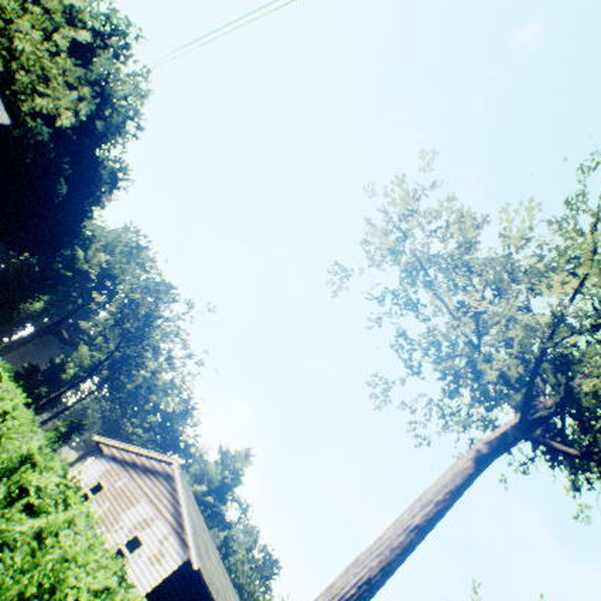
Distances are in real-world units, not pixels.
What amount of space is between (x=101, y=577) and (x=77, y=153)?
63.4 m

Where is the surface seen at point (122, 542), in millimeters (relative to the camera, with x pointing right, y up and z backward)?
(-7815, -10615, -19905)

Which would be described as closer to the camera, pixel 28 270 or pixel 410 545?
pixel 410 545

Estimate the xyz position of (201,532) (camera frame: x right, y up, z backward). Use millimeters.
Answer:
(-4756, -11157, -21786)

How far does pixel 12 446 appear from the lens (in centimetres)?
745

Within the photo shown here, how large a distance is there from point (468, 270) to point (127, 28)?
70771 millimetres

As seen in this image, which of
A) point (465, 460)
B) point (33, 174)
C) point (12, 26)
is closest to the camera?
point (465, 460)

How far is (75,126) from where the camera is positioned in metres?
53.4

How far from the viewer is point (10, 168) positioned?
4554 cm

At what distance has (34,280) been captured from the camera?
76.7m

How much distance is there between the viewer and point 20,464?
7.22 meters

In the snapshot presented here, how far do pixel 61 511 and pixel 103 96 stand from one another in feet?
227

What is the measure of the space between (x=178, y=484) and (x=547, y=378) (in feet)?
54.8

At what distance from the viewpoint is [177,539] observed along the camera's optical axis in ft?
63.6

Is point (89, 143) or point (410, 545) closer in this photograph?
point (410, 545)

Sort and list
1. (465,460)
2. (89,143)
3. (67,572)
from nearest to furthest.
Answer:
(67,572) < (465,460) < (89,143)

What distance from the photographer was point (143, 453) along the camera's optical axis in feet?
79.8

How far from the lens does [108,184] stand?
64.7 metres

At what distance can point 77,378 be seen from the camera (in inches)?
2892

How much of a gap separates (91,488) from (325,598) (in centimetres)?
2087

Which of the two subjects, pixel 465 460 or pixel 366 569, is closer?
pixel 366 569

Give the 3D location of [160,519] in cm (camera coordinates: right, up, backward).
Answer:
(-635, -995, -2057)

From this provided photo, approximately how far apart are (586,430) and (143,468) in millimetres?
20434
